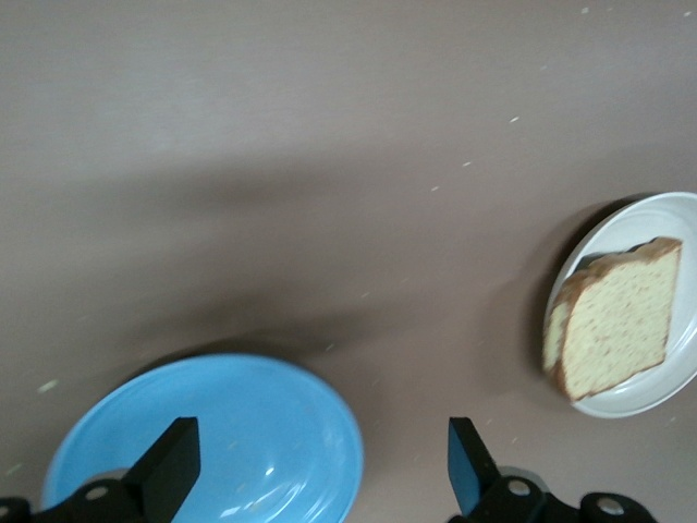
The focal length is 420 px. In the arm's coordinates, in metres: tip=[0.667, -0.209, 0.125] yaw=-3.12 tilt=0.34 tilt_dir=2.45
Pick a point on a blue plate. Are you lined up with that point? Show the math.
Blue plate: at (281, 447)
Going straight down, the gripper lands at: (285, 300)
Offset right in the picture ≈ -0.011 m
Offset up in the picture ≈ -0.111 m
Picture right, in the arm's axes = (cos(yaw), sin(yaw)) = (cos(-3.12), sin(-3.12)) = (-1.000, -0.022)
Picture up, in the arm's axes = (-sin(yaw), cos(yaw)) = (0.022, -1.000)
Move = offset right * picture right + offset up * picture up = -0.011 * (-1.000, -0.022) + (-0.111) * (0.022, -1.000) = (0.009, 0.111) m
Target = tip + move = (0.667, -0.209) + (0.009, 0.111) = (0.676, -0.098) m
Length of the move = sqrt(0.009^2 + 0.111^2) = 0.111 m
Lined up (within 0.02 m)? 0.111 >= 0.02, so no
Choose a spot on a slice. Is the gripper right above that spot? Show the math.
Slice: at (608, 326)
Going straight down, the gripper lands at: (285, 300)
Offset right in the picture ≈ 0.240 m
Offset up in the picture ≈ -0.036 m
Picture right, in the arm's axes = (cos(yaw), sin(yaw)) = (cos(-3.12), sin(-3.12)) = (-1.000, -0.022)
Picture up, in the arm's axes = (-sin(yaw), cos(yaw)) = (0.022, -1.000)
Move = offset right * picture right + offset up * picture up = 0.240 * (-1.000, -0.022) + (-0.036) * (0.022, -1.000) = (-0.241, 0.031) m
Target = tip + move = (0.667, -0.209) + (-0.241, 0.031) = (0.426, -0.178) m
Length of the move = sqrt((-0.241)^2 + 0.031^2) = 0.243 m
Lined up (within 0.02 m)? 0.243 >= 0.02, so no
